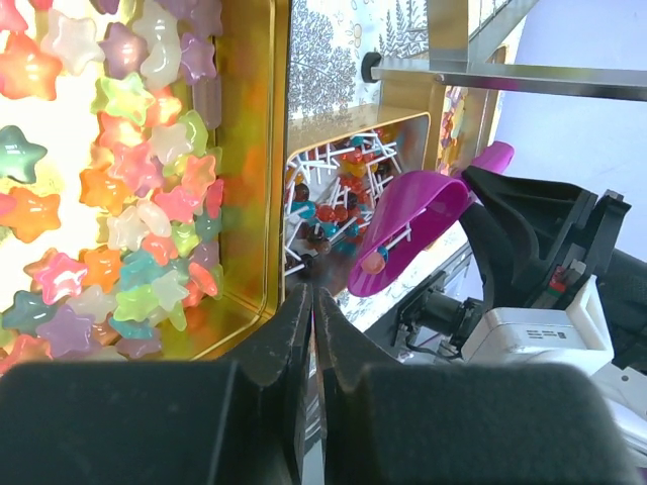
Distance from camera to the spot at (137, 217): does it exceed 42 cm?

no

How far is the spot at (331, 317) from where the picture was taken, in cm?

11 cm

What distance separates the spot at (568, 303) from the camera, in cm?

20 cm

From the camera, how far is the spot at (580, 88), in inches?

9 in

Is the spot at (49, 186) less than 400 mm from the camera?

yes

